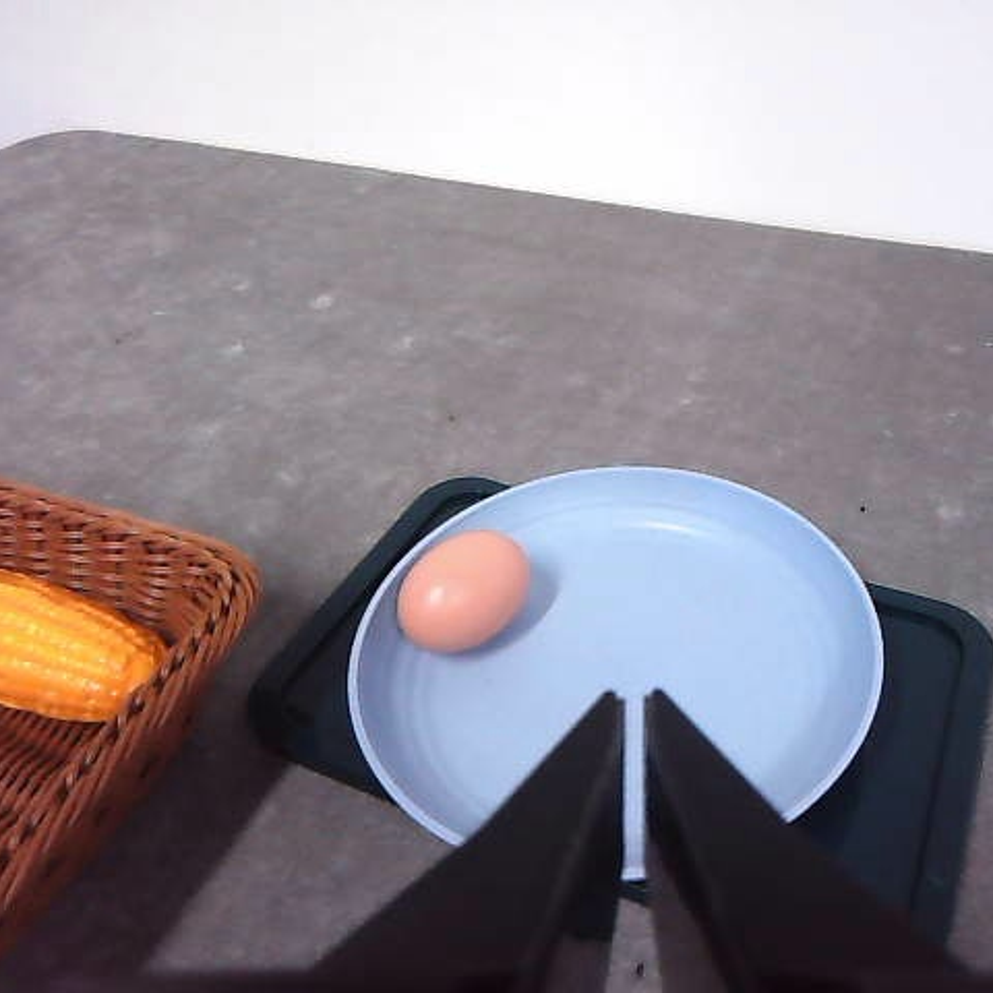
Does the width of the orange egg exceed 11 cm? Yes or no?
no

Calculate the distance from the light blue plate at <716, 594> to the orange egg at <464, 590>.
about 10.8 cm

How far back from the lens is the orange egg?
about 35.8 cm

